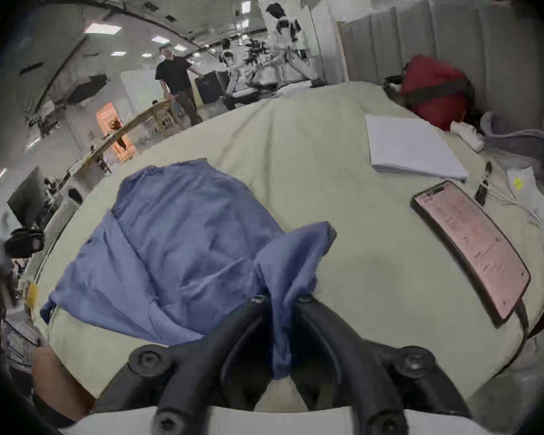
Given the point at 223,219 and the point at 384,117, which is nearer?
the point at 223,219

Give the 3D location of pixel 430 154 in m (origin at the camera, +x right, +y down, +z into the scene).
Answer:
(0.227, -0.088, 0.181)

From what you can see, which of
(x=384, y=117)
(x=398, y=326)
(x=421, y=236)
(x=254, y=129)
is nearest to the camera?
(x=398, y=326)

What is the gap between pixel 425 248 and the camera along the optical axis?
0.387 ft

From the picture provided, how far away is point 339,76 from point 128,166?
10.989 ft

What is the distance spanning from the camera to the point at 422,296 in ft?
0.309

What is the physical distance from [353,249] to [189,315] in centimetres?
15.8

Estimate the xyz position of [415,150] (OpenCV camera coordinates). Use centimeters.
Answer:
(21.0, -9.7, 19.8)

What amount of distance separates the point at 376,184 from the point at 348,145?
0.108 m

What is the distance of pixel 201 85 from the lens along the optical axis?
235.43 inches

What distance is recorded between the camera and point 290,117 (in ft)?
1.447

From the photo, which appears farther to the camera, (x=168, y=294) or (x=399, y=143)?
(x=399, y=143)

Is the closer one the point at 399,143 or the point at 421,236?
the point at 421,236

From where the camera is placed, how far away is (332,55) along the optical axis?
219.6 centimetres

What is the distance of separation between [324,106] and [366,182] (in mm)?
384

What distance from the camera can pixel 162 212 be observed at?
0.261 metres

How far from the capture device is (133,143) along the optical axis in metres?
5.378

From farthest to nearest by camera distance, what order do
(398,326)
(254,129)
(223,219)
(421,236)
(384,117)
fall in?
1. (254,129)
2. (384,117)
3. (223,219)
4. (421,236)
5. (398,326)

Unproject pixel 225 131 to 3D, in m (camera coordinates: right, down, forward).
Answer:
(-0.155, -0.281, 0.536)

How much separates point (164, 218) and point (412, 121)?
491 millimetres

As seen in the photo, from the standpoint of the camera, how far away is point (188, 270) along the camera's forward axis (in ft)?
0.584

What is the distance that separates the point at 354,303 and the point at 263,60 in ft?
16.086

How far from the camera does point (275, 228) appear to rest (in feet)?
0.613
